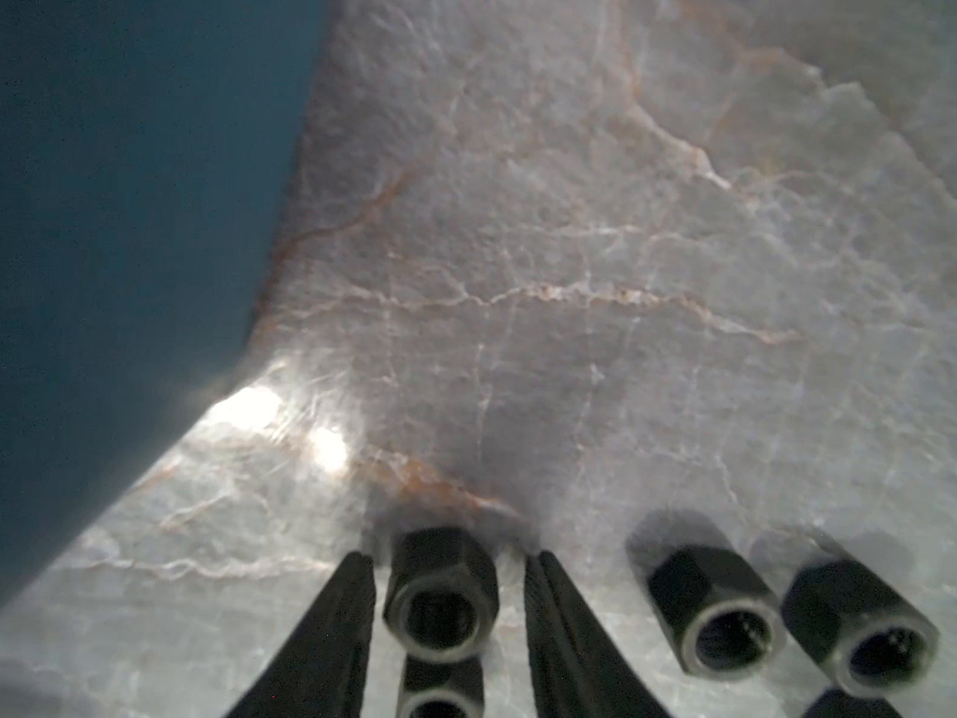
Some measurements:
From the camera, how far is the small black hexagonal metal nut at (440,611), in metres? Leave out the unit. 0.092
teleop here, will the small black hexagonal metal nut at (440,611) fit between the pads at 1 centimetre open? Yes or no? no
